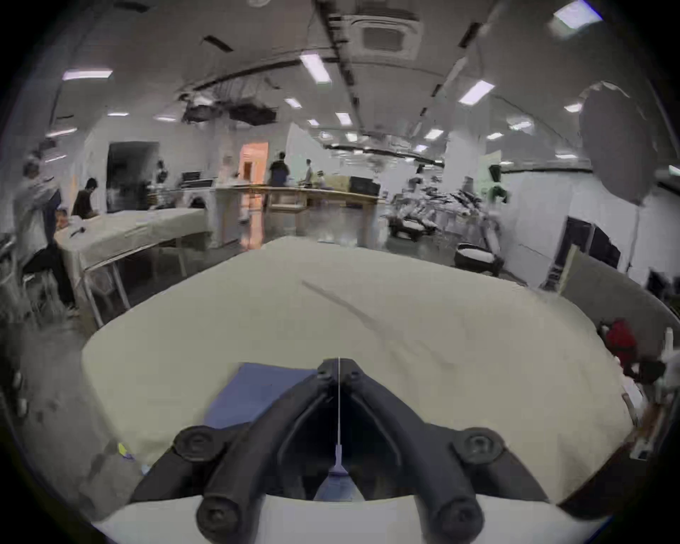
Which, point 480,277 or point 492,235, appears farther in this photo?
point 492,235

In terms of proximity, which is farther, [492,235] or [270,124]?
[270,124]

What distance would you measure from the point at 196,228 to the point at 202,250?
24.1cm

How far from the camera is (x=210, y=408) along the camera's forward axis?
22.6 cm

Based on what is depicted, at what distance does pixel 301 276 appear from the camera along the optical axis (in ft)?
2.36

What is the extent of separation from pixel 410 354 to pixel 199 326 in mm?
494

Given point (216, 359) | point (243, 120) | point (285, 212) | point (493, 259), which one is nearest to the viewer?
point (216, 359)

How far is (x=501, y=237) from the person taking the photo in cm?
283.0

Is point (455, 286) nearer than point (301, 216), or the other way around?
point (455, 286)

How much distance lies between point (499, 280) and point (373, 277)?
32.22 inches

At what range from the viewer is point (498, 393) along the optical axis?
0.28 m

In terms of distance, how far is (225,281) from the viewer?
0.62 metres

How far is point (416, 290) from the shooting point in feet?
2.30

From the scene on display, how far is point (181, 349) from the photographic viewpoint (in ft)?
1.05

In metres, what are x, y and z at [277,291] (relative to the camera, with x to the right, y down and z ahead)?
(-0.193, 0.058, 0.600)

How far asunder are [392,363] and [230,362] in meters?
0.32

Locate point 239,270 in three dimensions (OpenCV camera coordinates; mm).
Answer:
(-387, -8, 714)

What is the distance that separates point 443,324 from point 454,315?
0.273 feet

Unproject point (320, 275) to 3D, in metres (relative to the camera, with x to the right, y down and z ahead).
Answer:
(-0.075, 0.010, 0.750)

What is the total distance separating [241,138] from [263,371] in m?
8.43

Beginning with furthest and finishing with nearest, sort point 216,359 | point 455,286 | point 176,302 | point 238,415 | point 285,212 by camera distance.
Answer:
point 285,212, point 455,286, point 176,302, point 216,359, point 238,415

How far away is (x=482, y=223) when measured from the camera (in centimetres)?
218.4

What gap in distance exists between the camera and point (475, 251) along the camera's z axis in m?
2.25
